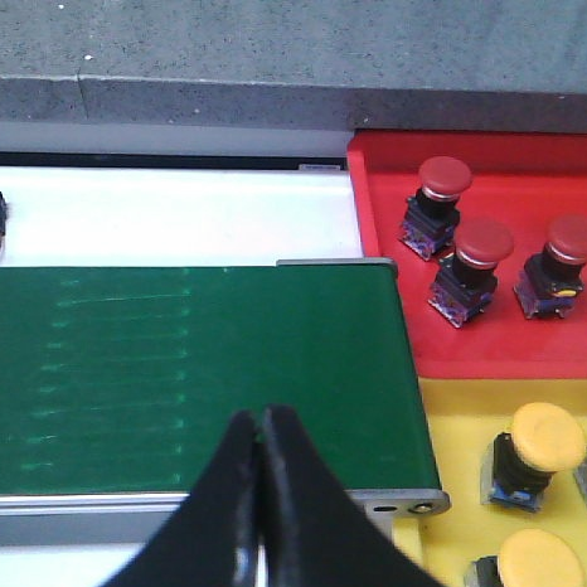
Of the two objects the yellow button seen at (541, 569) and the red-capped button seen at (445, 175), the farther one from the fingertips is the red-capped button.
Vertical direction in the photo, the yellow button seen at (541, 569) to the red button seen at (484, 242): up.
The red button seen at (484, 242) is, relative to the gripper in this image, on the right.
